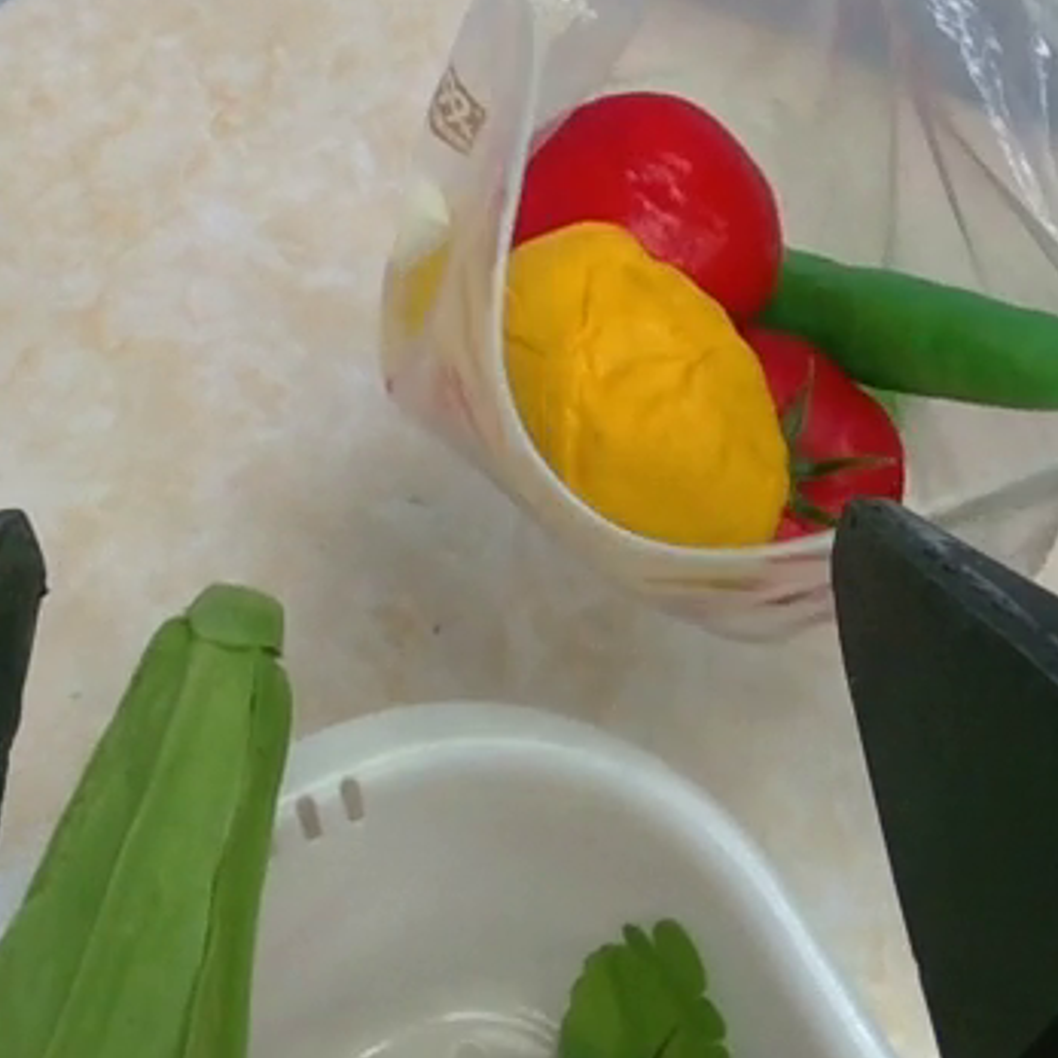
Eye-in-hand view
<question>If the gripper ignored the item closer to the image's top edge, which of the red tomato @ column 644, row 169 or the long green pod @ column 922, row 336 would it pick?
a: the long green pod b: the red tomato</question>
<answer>a</answer>
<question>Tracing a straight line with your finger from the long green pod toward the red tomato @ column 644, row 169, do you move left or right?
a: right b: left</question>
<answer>b</answer>
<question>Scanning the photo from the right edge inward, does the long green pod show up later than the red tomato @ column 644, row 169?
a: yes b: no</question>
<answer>b</answer>
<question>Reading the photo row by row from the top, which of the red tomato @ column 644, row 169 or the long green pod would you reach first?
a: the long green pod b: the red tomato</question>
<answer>b</answer>
